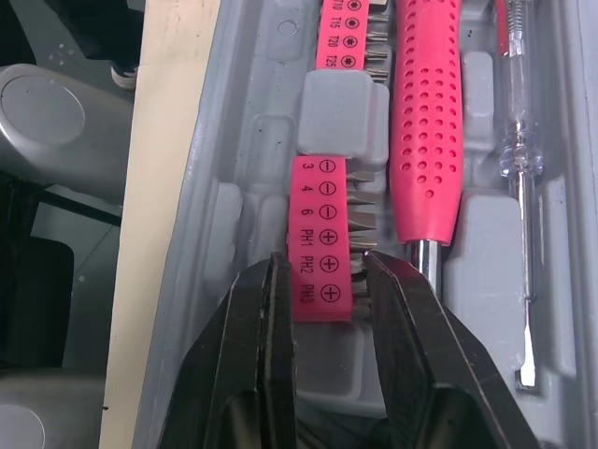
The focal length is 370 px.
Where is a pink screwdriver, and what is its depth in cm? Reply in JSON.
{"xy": [426, 139], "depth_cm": 10.6}
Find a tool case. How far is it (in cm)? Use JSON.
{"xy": [231, 224], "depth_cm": 11.2}
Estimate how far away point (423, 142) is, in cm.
10.6
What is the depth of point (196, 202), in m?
0.109
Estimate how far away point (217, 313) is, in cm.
7.0
